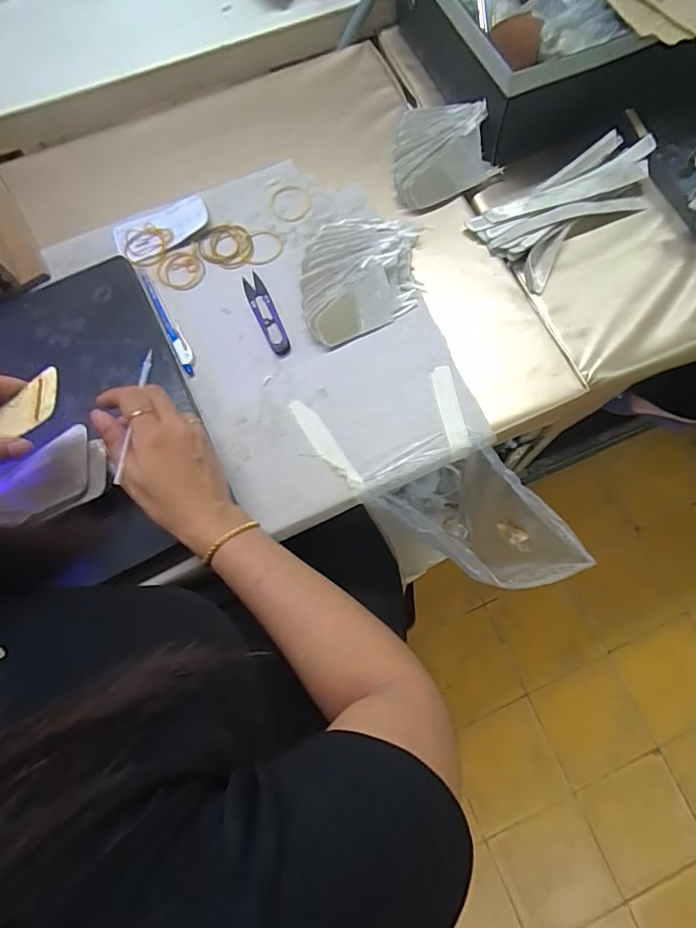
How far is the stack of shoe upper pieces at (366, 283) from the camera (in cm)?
52.5
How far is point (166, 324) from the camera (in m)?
0.520
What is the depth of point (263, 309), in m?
0.523
